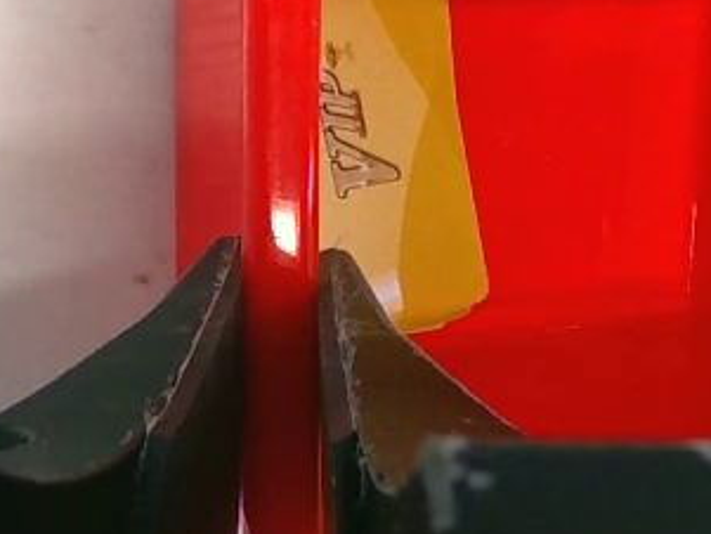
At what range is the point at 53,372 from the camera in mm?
192

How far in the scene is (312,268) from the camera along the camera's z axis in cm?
12.9

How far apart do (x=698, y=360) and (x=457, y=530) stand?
0.707ft

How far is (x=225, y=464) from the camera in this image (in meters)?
0.115

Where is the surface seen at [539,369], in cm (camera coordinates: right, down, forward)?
(4.3, 2.4, 22.5)

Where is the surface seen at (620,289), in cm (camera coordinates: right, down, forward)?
(7.0, 0.5, 25.1)

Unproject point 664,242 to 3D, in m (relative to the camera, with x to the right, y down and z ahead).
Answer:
(0.083, -0.007, 0.254)

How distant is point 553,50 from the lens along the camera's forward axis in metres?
0.227

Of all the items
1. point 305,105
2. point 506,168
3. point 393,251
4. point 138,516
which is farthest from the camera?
point 506,168

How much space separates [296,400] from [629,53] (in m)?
0.149

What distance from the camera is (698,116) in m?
0.248

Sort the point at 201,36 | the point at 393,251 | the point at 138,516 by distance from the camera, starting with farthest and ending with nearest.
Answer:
the point at 393,251 → the point at 201,36 → the point at 138,516

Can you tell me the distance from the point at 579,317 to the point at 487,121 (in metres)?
0.059

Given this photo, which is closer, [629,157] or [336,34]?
[336,34]

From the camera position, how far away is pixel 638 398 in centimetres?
21.4

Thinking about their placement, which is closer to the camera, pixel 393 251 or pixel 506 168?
pixel 393 251

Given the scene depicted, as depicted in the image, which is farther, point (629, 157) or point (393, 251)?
point (629, 157)

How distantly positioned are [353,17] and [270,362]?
8.9 cm

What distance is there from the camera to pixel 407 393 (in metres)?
0.089

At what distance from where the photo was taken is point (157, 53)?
19.8cm

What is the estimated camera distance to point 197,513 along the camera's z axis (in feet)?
0.304

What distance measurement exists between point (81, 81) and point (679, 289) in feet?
0.548

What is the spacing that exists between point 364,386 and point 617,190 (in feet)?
0.563
